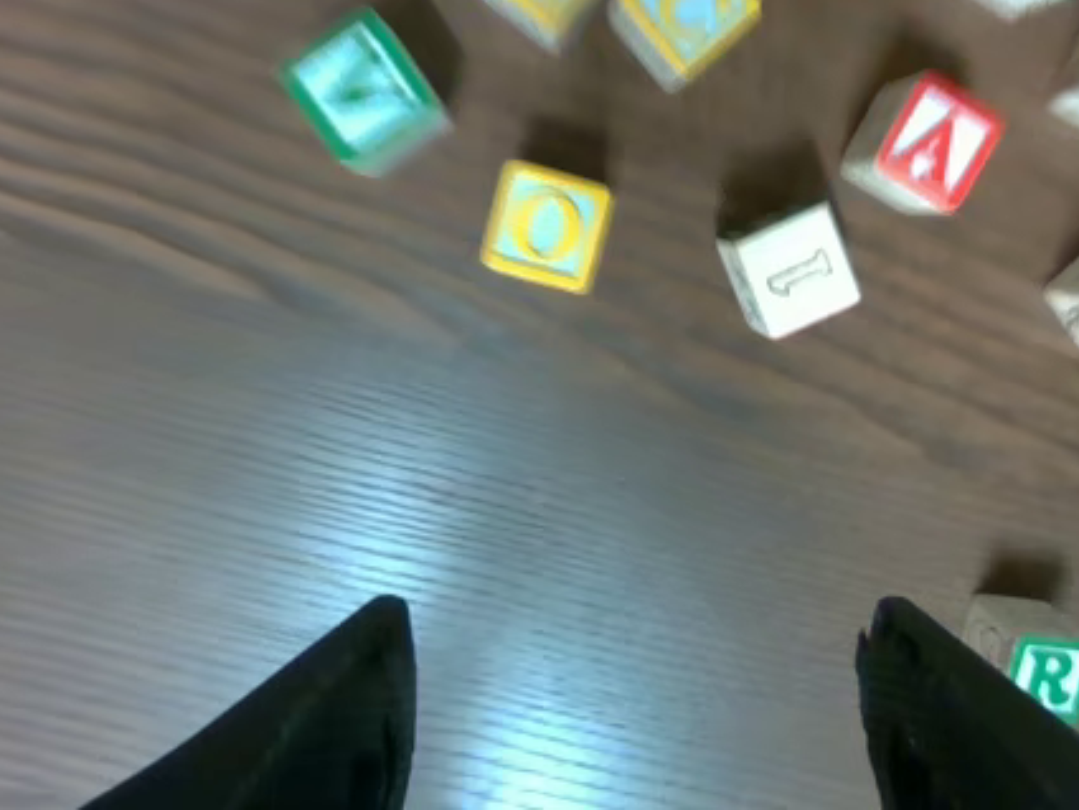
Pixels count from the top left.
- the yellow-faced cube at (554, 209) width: 0.030 m
